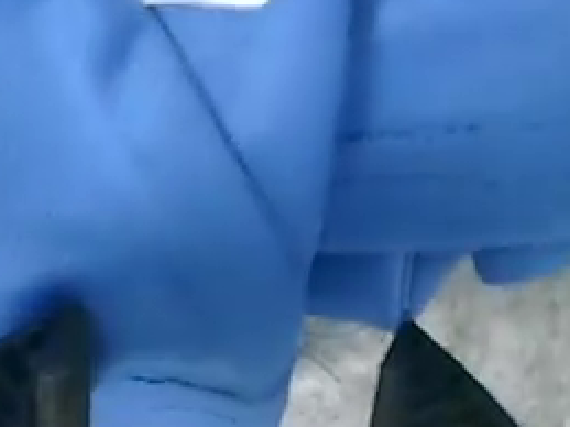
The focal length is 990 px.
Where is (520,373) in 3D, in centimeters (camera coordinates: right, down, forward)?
(3.7, 2.5, 16.4)

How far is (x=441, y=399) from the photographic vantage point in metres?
0.116

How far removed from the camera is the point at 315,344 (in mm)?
158

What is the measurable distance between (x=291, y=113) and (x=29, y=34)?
3.1 centimetres

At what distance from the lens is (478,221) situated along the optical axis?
13.0cm

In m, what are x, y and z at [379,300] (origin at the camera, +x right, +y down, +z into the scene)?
(0.013, 0.012, 0.139)

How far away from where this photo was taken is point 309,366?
0.160 m

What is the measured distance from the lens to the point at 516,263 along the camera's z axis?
14.0 cm

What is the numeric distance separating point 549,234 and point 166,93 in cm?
5.3

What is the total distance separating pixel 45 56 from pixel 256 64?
24 millimetres

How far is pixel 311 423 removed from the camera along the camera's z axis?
0.166m

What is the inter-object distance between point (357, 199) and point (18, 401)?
0.159 ft

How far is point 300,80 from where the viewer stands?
0.111m

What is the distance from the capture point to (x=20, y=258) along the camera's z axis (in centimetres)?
12.6

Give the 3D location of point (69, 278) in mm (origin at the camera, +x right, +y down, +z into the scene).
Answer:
(-28, 9, 128)

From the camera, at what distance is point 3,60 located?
0.111 meters

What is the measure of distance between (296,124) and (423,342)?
0.037 metres
